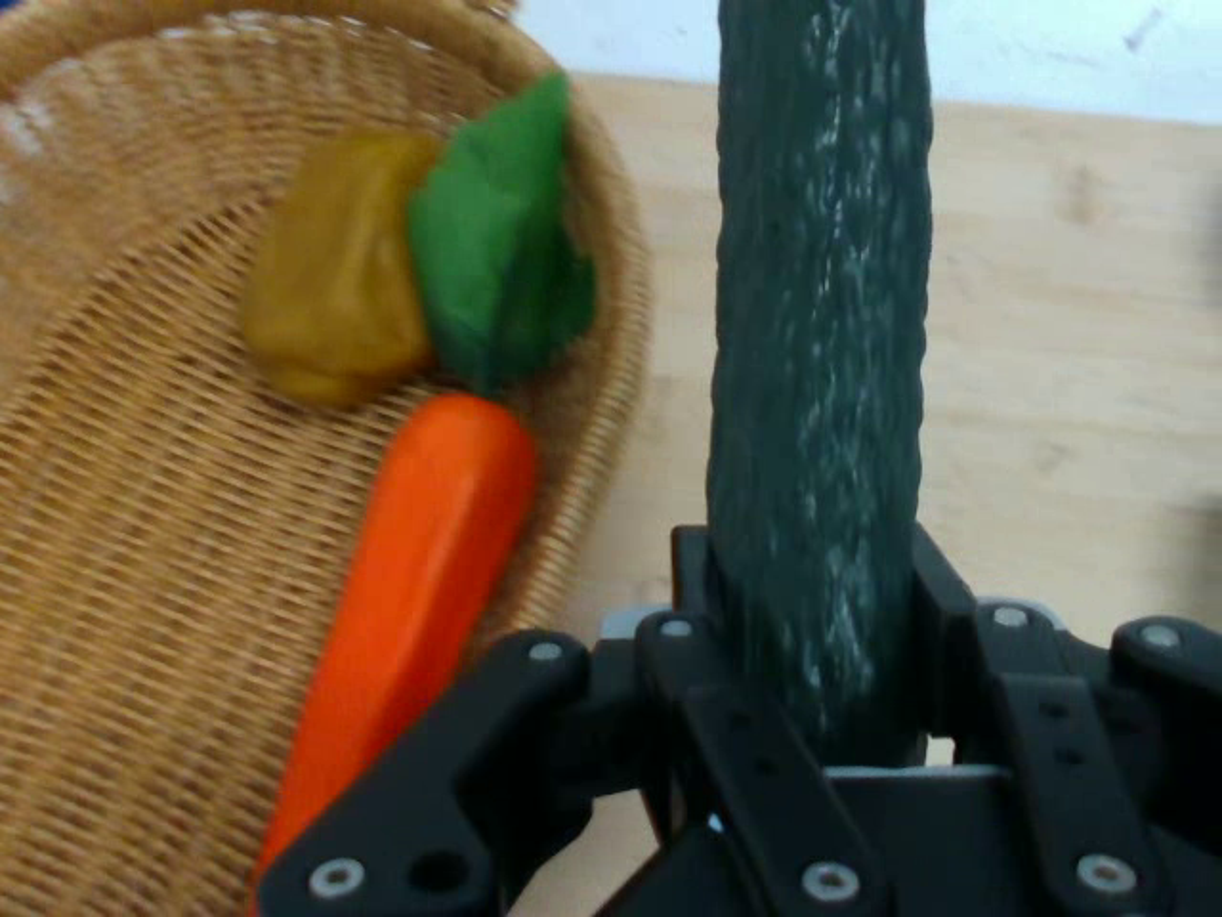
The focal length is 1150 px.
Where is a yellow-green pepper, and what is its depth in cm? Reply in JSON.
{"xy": [340, 272], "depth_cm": 33.6}
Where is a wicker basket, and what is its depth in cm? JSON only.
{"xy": [136, 572], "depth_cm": 36.9}
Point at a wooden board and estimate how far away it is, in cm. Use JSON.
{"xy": [1070, 342], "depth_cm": 37.5}
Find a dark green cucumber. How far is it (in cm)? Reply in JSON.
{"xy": [823, 342], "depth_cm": 15.7}
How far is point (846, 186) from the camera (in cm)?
15.6
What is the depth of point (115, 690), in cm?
35.6
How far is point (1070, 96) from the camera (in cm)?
40.9
